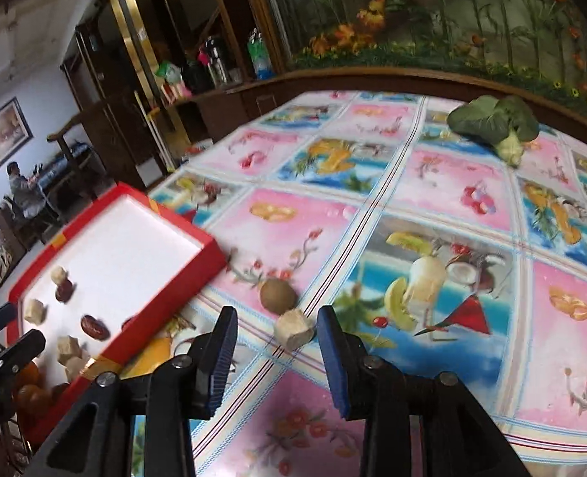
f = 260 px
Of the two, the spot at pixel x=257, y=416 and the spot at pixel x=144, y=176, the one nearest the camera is the spot at pixel x=257, y=416.
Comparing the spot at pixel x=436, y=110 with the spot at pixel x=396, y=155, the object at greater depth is the spot at pixel x=436, y=110.
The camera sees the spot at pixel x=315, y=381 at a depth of 13 cm.
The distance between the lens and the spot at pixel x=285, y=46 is 113 cm.
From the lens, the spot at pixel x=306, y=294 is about 17 cm away.
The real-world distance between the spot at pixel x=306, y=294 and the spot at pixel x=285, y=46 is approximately 145 cm.
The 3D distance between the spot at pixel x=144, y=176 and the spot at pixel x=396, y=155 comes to 318 cm.
